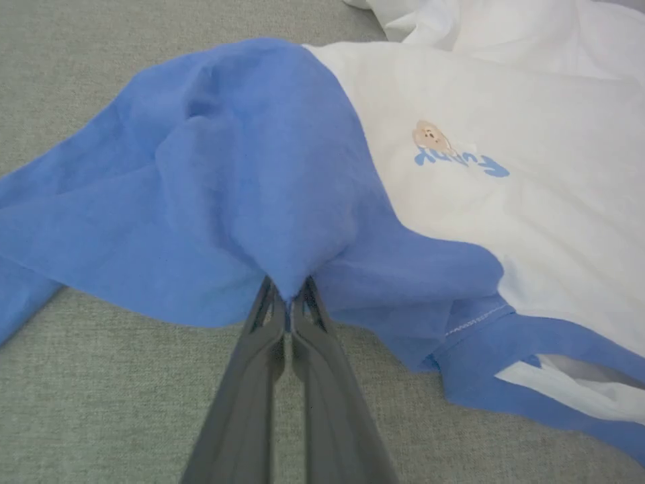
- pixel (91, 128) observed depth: 6.2 in
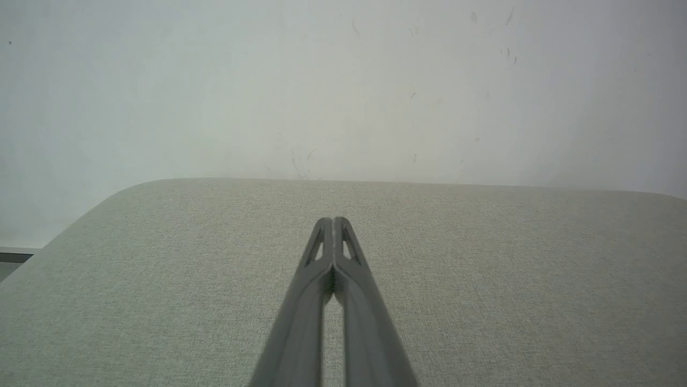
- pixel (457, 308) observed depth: 8.4 in
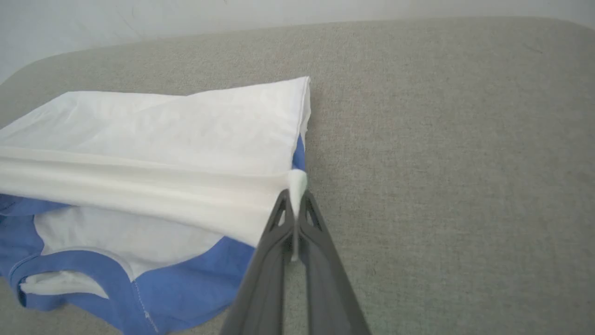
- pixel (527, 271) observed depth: 5.5 in
